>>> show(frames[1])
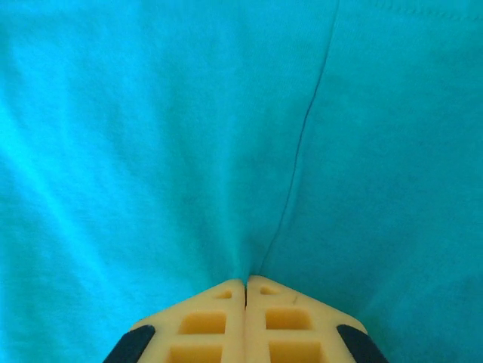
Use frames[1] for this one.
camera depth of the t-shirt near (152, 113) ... 10.6 cm.
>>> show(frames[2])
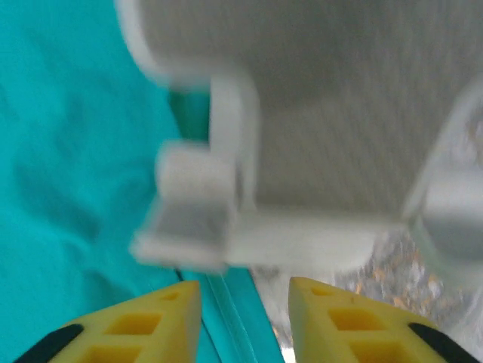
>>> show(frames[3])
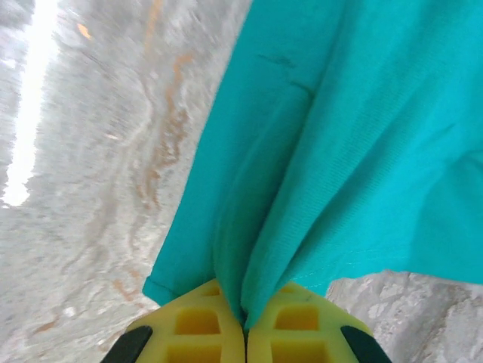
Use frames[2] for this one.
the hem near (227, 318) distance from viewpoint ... 12.4 cm.
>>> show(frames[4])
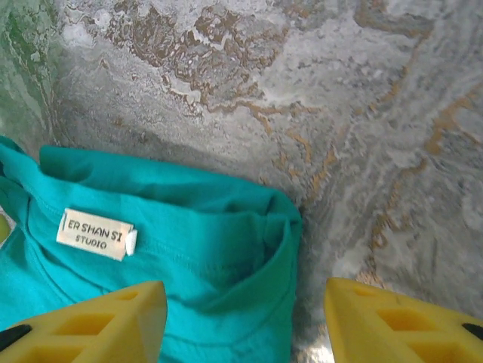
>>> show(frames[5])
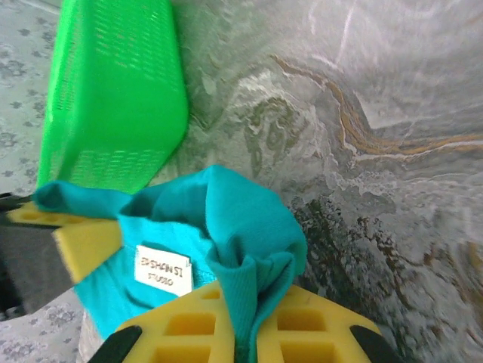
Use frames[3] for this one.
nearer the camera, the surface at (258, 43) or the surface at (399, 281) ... The surface at (258, 43).
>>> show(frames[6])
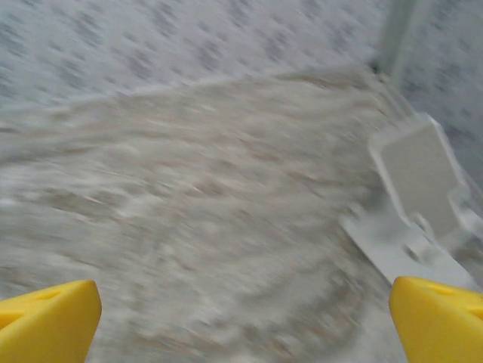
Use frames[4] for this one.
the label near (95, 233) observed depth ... 13.4 cm.
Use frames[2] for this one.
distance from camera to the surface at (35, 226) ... 12.3 cm.
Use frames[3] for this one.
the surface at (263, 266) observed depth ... 8.1 cm.
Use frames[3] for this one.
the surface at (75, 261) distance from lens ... 14.4 cm.
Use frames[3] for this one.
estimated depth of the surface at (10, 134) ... 12.5 cm.
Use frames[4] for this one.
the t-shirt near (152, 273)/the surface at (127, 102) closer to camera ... The t-shirt near (152, 273).
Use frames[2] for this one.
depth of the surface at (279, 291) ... 12.5 cm.
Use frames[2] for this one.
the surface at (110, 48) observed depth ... 12.0 cm.
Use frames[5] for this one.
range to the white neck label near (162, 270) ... 12.7 cm.
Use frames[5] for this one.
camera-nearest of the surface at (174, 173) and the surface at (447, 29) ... The surface at (447, 29).
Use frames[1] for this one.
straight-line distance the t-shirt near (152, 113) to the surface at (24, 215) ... 6.6 cm.
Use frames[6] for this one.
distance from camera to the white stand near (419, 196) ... 22.5 cm.
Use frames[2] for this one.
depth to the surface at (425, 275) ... 12.1 cm.
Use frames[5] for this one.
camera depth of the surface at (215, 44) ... 24.6 cm.
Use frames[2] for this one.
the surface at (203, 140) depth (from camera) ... 12.1 cm.
